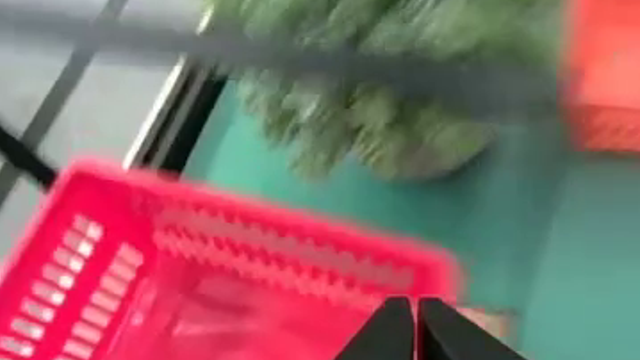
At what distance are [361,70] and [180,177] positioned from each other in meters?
0.237

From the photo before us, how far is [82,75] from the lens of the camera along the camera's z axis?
1.647 meters

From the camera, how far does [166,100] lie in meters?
0.349

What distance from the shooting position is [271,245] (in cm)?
20.8

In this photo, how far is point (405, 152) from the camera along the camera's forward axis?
22.5cm

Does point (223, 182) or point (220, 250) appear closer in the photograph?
point (220, 250)

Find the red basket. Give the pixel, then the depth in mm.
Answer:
(163,343), 244 mm

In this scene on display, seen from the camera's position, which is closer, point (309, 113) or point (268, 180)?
point (309, 113)

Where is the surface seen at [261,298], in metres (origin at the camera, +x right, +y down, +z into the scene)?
(-0.024, 0.049, 0.240)

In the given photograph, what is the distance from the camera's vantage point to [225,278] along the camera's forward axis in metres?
0.248

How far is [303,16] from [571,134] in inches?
6.14

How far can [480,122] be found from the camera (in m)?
0.229

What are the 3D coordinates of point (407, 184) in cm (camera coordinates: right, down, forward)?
(4.5, 0.2, 29.5)

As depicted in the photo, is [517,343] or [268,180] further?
[268,180]

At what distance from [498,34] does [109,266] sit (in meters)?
0.175

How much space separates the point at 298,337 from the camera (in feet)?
0.750

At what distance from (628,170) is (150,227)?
22.2 cm

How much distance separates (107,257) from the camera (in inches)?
9.27
